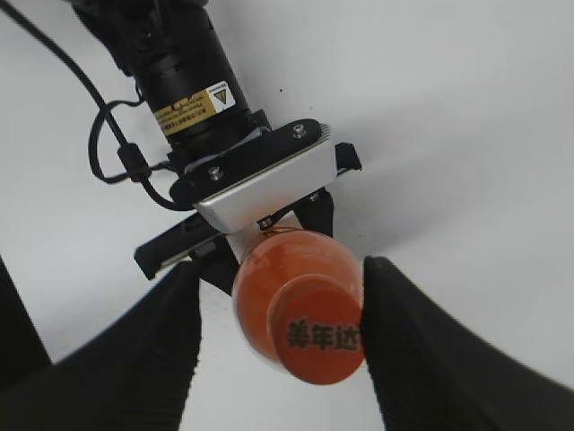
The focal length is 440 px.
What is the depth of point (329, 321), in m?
0.127
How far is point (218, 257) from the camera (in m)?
0.283
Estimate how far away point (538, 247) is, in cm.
37.0
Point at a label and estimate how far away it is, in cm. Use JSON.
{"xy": [216, 99], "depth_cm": 25.1}
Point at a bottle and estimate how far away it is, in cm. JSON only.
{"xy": [298, 286], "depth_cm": 13.2}
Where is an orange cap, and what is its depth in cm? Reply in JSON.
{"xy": [316, 318], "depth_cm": 12.7}
